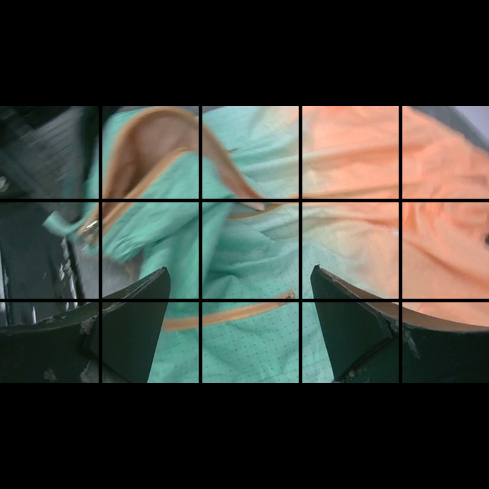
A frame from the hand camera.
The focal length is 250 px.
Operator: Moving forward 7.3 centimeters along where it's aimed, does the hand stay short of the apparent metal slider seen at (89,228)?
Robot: no
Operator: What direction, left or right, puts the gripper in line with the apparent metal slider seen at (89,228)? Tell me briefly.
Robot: Left, judging by the image.
